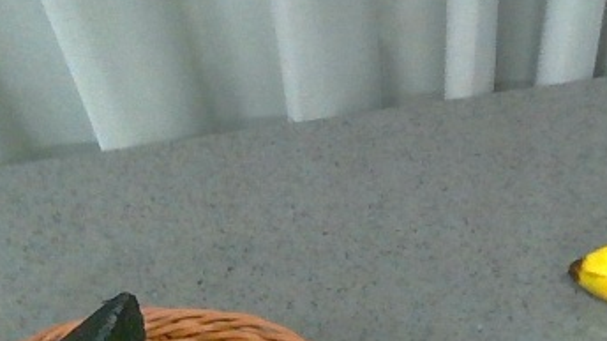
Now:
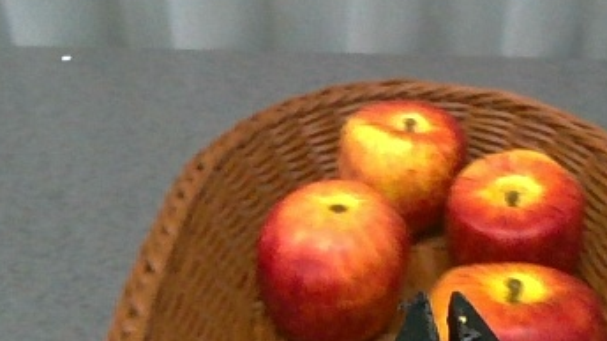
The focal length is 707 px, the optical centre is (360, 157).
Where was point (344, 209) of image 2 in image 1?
out of view
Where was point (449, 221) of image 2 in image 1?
out of view
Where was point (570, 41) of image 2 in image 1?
[372, 83]
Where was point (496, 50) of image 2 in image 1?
[286, 109]
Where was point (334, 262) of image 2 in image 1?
out of view
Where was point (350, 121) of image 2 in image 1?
out of view
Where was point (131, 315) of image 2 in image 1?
out of view
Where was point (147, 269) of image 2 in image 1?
out of view
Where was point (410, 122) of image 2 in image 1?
out of view
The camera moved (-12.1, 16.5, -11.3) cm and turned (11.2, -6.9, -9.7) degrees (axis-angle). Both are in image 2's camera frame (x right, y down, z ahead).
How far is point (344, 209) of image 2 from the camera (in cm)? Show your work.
Same point in image 1: out of view, so can't triangulate
Estimated depth: about 30.3 cm
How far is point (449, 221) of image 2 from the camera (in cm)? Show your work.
Same point in image 1: out of view, so can't triangulate
Estimated depth: about 33.5 cm
